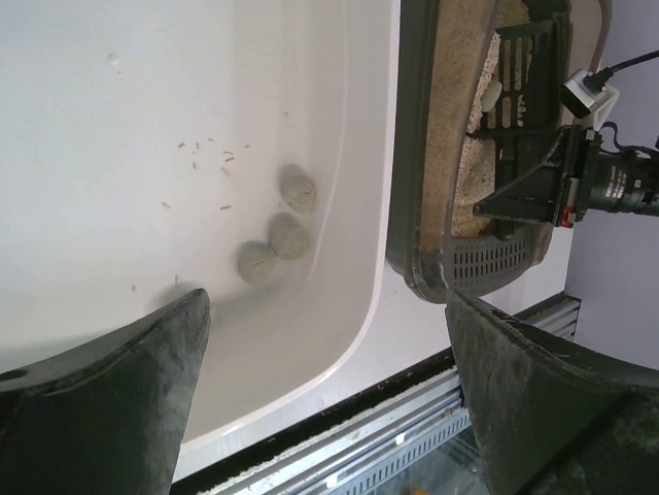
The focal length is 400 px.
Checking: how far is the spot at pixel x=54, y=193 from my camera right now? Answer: 0.249 m
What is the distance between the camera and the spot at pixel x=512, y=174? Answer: 0.474 m
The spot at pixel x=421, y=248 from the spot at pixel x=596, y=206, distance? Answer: 0.189 m
